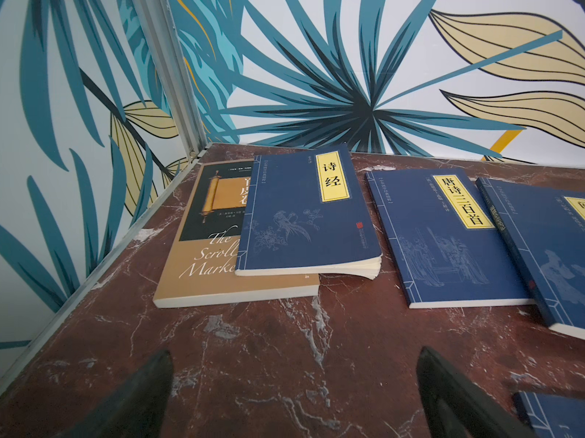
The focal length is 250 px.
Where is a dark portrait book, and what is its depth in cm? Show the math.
Pixel: (308, 224)
Opposite edges: (246, 209), (368, 212)
Apparent size = sqrt((368 - 246)^2 + (212 - 209)^2) = 122 px
Actual size ≈ 13.1 cm
Depth = focal length * actual size / apparent size = 250 * 13.1 / 122 = 26.8 cm
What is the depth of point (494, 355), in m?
0.19
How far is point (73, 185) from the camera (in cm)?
28.0
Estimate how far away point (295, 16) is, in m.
0.33
